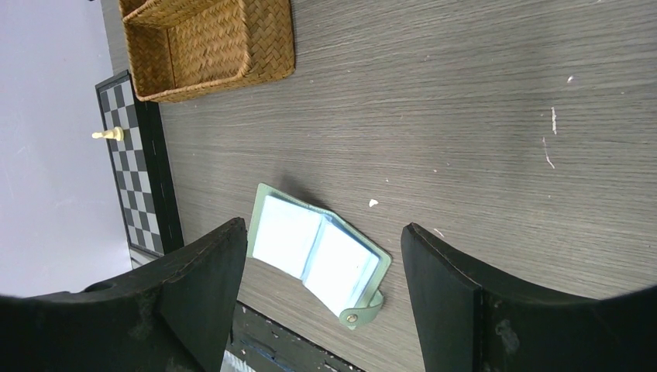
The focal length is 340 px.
### If the end effector travels 5 cm straight along where it's pointed, does it stop short of the sage-green folding card holder near (356, 315)? True or false?
false

### If the end effector travels 55 cm straight along where it's pointed, does it stop short of the woven brown tray near (211, 46)? True or false?
false

### Before grasping the woven brown tray near (211, 46), does the gripper need to go left? True or false?
true

### Would a move to the left bring the gripper in line with the sage-green folding card holder near (356, 315)? True or false?
false

